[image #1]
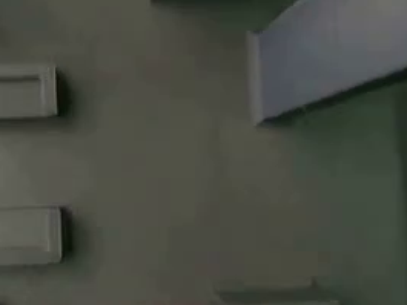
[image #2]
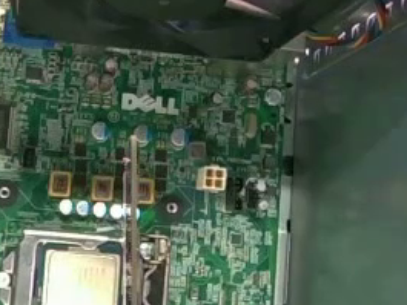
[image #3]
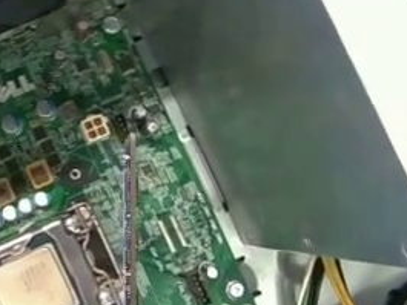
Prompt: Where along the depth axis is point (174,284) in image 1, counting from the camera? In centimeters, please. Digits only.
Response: 20.8

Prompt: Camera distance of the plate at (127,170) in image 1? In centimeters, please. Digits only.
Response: 20.7

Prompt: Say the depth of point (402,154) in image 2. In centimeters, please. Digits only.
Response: 21.2

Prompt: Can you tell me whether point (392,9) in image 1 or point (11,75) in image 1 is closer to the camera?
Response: point (392,9) in image 1

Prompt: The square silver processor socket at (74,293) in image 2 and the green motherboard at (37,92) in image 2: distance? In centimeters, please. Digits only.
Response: 9.0

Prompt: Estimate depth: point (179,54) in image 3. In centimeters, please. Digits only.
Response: 25.6

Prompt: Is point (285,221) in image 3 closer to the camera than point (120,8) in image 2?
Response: no

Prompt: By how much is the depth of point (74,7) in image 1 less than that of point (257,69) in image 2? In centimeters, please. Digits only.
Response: 8.7

